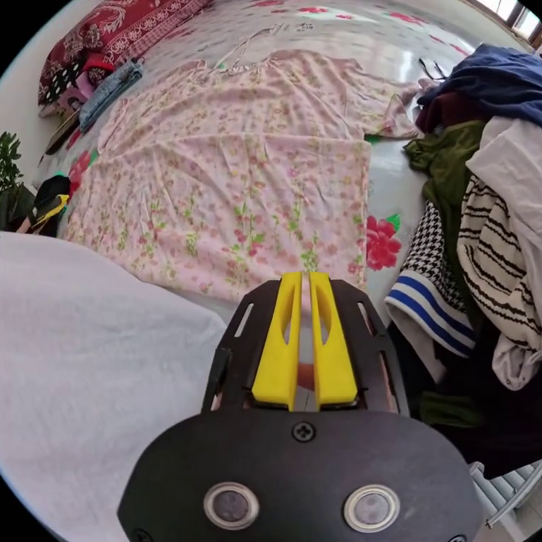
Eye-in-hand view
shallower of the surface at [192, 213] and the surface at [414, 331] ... The surface at [414, 331].
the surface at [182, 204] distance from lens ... 33 cm.
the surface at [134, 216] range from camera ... 35 cm.
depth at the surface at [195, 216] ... 32 cm.
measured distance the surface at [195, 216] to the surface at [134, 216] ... 16 cm.
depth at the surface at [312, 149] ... 28 cm.
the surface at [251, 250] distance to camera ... 29 cm.
